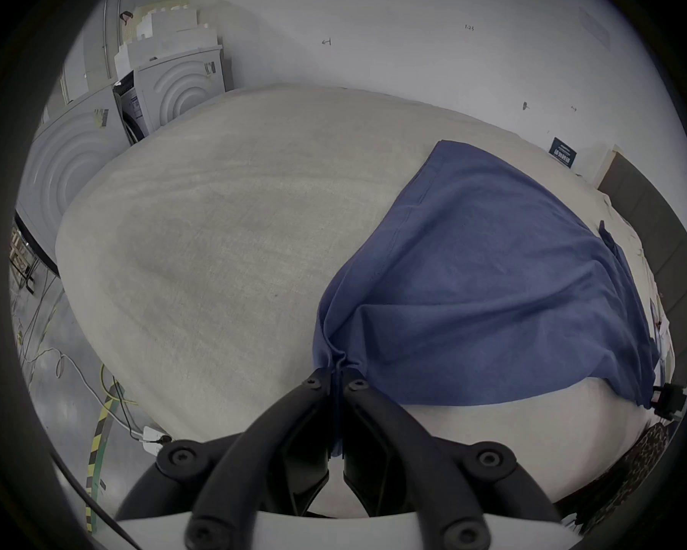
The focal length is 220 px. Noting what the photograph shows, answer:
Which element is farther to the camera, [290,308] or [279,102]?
[279,102]

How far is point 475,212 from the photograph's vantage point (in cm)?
20.9

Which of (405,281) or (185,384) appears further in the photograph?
(405,281)

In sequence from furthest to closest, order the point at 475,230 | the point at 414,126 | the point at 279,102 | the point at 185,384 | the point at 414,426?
the point at 279,102 > the point at 414,126 > the point at 475,230 > the point at 185,384 > the point at 414,426

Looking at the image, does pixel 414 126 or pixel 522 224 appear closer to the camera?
pixel 522 224

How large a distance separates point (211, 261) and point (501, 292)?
242mm

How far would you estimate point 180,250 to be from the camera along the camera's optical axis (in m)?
0.160

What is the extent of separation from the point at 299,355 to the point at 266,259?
0.078m

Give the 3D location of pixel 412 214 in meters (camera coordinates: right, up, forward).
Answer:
(0.063, 0.055, 0.185)

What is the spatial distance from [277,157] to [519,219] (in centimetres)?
32.9

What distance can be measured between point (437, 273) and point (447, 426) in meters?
0.112

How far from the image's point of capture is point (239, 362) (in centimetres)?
11.5

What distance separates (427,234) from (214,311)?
18.3 cm

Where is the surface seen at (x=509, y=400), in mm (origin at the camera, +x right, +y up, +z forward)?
(125, -93, 112)

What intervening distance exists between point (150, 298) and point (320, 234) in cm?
15.8

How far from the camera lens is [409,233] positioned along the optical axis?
6.80 inches

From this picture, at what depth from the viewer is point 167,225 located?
0.585 ft

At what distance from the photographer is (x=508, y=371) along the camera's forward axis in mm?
121

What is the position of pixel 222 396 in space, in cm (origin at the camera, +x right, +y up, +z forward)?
(-7.2, -7.2, 10.2)

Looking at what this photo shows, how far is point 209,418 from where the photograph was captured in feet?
0.304

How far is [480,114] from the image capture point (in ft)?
2.270

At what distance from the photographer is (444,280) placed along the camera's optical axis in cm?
15.7

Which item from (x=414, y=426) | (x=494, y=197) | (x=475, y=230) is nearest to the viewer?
(x=414, y=426)
